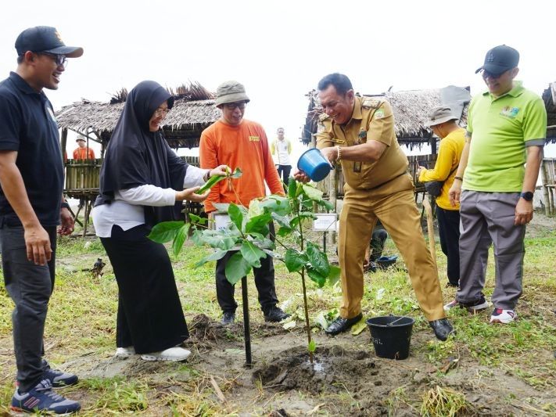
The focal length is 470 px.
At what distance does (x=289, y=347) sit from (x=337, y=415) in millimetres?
1143

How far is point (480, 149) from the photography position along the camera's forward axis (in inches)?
148

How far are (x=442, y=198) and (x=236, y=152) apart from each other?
86.1 inches

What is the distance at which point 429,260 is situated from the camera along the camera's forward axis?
11.1 ft

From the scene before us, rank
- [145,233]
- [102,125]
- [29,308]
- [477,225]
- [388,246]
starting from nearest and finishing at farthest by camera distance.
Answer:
[29,308] → [145,233] → [477,225] → [388,246] → [102,125]

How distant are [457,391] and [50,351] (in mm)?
2995

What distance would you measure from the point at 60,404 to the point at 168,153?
1771 millimetres

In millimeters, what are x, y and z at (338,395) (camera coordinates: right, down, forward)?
(327, 1017, 2573)

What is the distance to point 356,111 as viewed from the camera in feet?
11.3

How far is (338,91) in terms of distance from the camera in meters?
3.32

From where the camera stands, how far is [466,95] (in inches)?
400

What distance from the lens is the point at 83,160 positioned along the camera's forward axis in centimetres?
1157

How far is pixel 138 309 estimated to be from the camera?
3.09 m

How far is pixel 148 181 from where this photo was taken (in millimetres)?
3076

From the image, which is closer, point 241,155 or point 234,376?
point 234,376

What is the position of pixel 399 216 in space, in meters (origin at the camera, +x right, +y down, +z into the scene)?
(0.89, 0.06, 3.47)

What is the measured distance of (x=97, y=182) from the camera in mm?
11584

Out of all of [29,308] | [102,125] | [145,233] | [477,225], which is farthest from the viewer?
[102,125]

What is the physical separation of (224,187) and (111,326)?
1.65m

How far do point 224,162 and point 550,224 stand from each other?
9.98 m

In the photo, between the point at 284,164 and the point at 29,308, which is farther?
the point at 284,164

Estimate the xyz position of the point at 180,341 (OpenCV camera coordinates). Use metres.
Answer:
(-0.67, 0.91, 3.24)

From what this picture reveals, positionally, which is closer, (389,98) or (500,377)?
(500,377)
